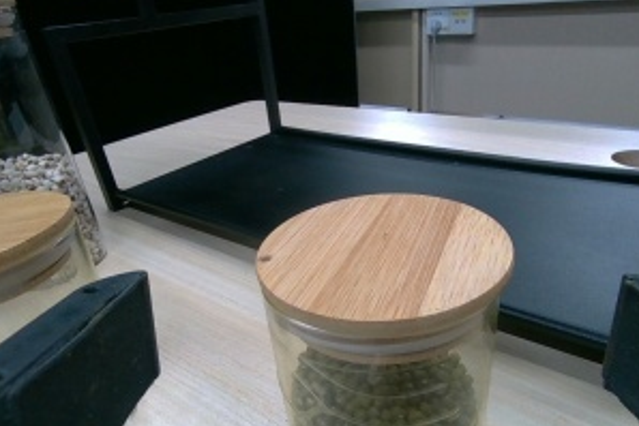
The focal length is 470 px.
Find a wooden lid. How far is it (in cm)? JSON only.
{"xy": [382, 266], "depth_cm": 11.4}
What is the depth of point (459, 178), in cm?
37.8
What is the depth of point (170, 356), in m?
0.228
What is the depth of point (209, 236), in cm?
34.4
